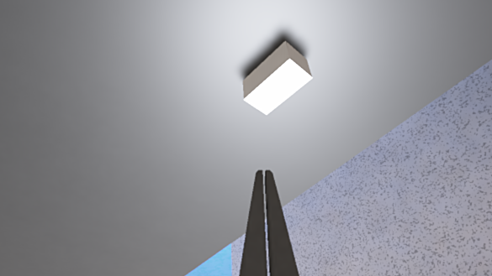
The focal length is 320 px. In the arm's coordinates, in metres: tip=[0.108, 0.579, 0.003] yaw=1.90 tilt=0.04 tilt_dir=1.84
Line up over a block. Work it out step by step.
Block: at (276, 78)
Spot straight below the gripper: (249, 39)
Offset right in the picture ≈ 0.015 m
Offset up in the picture ≈ -0.015 m
Picture right, in the arm's axes = (cos(yaw), sin(yaw)) = (cos(1.90), sin(1.90)) = (-0.323, 0.946)
Picture up, in the arm's axes = (-sin(yaw), cos(yaw)) = (-0.946, -0.323)
Move = offset right × picture right + offset up × picture up = 0.015 × (-0.323, 0.946) + (-0.015) × (-0.946, -0.323) = (0.009, 0.019) m
New position = tip + move = (0.108, 0.579) + (0.009, 0.019) = (0.117, 0.598) m
Length of the move = √(0.009² + 0.019²) = 0.021 m
Lined up already (within 0.02 m)? 0.021 ≥ 0.02, so no
